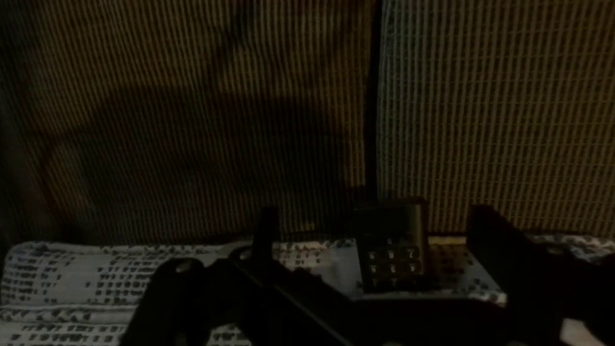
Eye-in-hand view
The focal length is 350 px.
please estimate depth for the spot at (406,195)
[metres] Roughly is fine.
approximately 0.28 metres
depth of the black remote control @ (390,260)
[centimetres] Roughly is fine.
approximately 24 centimetres
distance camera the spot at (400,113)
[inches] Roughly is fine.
approximately 10 inches
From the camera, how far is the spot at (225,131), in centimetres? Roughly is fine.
approximately 30 centimetres
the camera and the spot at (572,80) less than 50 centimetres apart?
yes
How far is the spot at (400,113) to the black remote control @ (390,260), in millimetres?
approximately 105 millimetres
